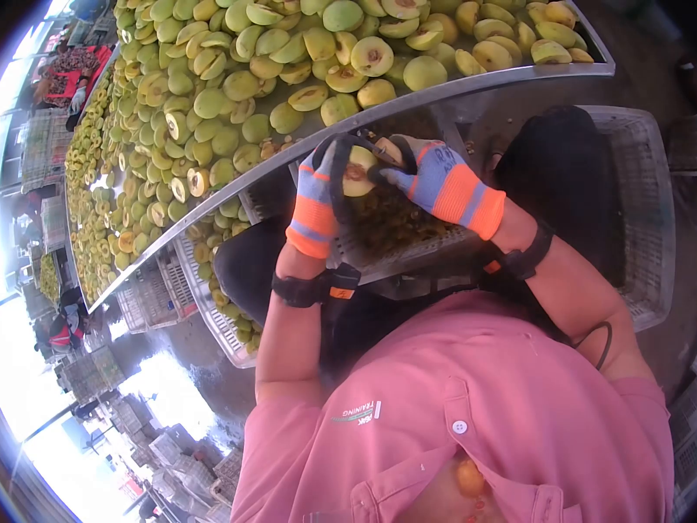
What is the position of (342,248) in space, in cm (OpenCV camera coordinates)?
(-1.4, -3.1, 66.0)

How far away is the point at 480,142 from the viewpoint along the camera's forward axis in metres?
0.67

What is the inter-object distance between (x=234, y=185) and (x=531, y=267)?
0.45 meters

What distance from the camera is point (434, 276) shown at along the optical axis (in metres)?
0.78

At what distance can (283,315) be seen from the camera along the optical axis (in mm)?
317

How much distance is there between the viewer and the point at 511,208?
0.785 feet

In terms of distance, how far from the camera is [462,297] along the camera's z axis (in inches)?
13.78

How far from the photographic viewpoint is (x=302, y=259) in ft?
0.95

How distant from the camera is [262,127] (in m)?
0.41

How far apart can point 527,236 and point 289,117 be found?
1.239 feet

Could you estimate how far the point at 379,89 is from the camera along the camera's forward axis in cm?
31.8

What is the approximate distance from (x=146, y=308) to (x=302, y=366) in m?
1.19

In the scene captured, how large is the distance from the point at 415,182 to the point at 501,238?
4.19 inches

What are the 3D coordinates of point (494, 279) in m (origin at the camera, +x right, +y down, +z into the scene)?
(0.207, 0.023, 0.342)

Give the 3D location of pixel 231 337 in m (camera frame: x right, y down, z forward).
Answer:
(-0.398, 0.251, 0.818)

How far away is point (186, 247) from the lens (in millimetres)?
786

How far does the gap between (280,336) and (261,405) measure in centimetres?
9.2
